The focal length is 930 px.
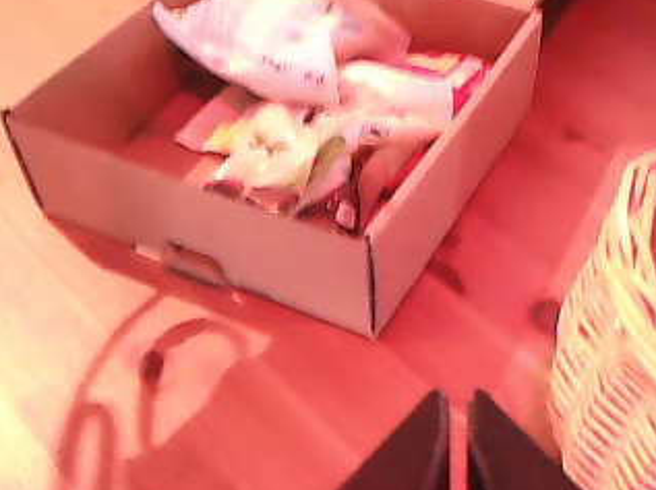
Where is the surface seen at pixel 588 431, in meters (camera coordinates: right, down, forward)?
(0.089, 0.064, 0.313)

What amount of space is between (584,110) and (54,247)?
30.4 centimetres

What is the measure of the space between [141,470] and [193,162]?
0.615ft

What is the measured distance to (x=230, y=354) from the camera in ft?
1.434

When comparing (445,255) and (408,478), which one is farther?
(445,255)

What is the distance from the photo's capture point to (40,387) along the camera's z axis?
0.433m

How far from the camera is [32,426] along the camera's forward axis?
41.9cm

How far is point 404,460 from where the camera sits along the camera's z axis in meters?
0.107

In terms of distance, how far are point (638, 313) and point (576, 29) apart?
367 millimetres

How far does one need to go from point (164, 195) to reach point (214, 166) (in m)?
0.099

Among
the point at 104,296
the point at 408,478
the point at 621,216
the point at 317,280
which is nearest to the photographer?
the point at 408,478

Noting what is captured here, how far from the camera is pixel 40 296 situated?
1.542 feet

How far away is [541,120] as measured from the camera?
54.0cm

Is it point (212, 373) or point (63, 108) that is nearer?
point (212, 373)

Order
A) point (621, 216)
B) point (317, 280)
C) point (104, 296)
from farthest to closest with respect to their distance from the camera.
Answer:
point (104, 296)
point (317, 280)
point (621, 216)

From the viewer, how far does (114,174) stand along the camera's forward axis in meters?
0.437

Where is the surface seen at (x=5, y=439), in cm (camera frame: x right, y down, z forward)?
(-13.4, 8.1, 41.5)

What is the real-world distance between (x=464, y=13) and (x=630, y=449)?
0.299 metres

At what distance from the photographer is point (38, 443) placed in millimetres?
413

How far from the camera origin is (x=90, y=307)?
46.3 centimetres

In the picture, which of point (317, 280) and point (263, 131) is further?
point (263, 131)

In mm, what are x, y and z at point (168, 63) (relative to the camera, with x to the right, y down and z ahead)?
(-91, -105, 552)

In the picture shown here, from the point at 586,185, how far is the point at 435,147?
121 millimetres
